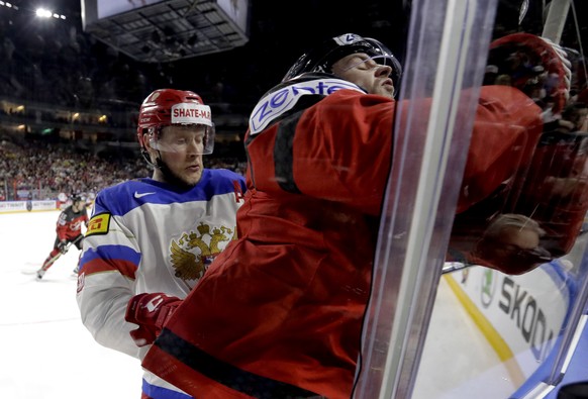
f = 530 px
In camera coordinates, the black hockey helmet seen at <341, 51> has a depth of 1425 mm.
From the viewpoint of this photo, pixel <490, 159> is 921 mm away.
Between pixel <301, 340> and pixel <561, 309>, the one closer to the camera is pixel <301, 340>.
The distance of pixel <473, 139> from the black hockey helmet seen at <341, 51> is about 633 mm.
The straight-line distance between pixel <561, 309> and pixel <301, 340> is 875 mm.
